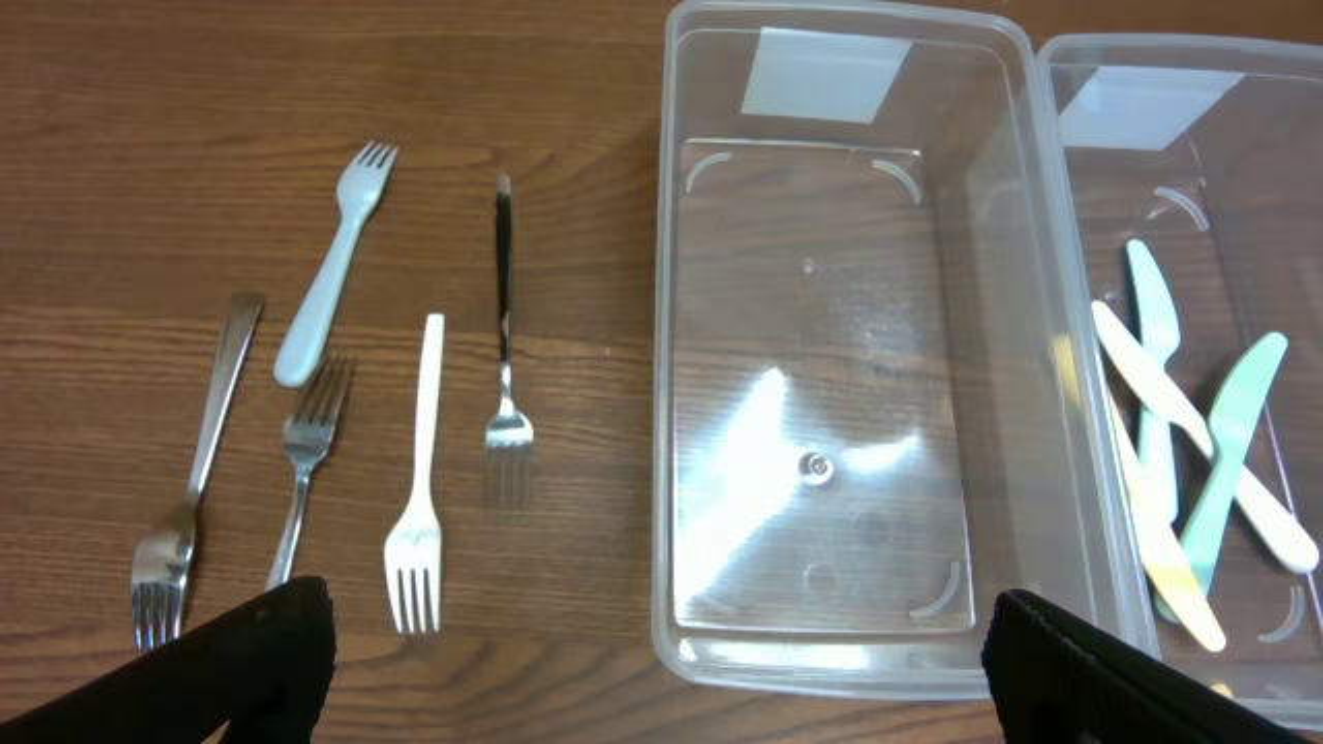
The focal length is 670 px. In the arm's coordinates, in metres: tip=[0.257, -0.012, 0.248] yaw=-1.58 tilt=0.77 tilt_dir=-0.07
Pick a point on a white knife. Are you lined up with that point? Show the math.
White knife: at (1160, 323)
Spot straight below the gripper: (628, 598)
Gap right in the picture ≈ 0.308 m
Gap up in the picture ≈ 0.156 m
Picture right, in the arm's axes = (cos(yaw), sin(yaw)) = (cos(-1.58), sin(-1.58)) = (-0.009, -1.000)
Picture up, in the arm's axes = (-sin(yaw), cos(yaw)) = (1.000, -0.009)
Move = gap right * picture right + gap up * picture up = 0.308 * (-0.009, -1.000) + 0.156 * (1.000, -0.009) = (0.153, -0.309) m
Goal = tip + move = (0.257, -0.012) + (0.153, -0.309) = (0.410, -0.321) m
Length of the move = sqrt(0.153^2 + (-0.309)^2) = 0.345 m
Lined up (within 0.02 m)? 0.345 >= 0.02, so no
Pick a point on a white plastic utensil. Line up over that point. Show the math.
White plastic utensil: at (360, 187)
Spot straight below the gripper: (628, 598)
Gap right in the picture ≈ -0.163 m
Gap up in the picture ≈ 0.228 m
Picture right, in the arm's axes = (cos(yaw), sin(yaw)) = (cos(-1.58), sin(-1.58)) = (-0.009, -1.000)
Picture up, in the arm's axes = (-sin(yaw), cos(yaw)) = (1.000, -0.009)
Move = gap right * picture right + gap up * picture up = -0.163 * (-0.009, -1.000) + 0.228 * (1.000, -0.009) = (0.229, 0.161) m
Goal = tip + move = (0.257, -0.012) + (0.229, 0.161) = (0.486, 0.149) m
Length of the move = sqrt(0.229^2 + 0.161^2) = 0.280 m
Lined up before moving (within 0.02 m)? 0.280 >= 0.02, so no
